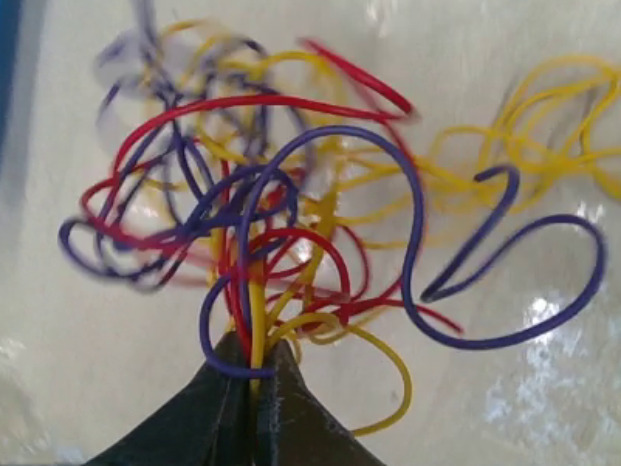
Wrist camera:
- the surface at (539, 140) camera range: 8in
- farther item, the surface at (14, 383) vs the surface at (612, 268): the surface at (14, 383)
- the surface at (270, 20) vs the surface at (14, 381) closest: the surface at (270, 20)
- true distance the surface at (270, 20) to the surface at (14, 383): 9in
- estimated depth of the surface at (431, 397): 9in
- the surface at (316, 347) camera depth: 10in
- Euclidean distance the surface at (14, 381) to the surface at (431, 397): 8in
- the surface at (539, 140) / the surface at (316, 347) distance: 5in
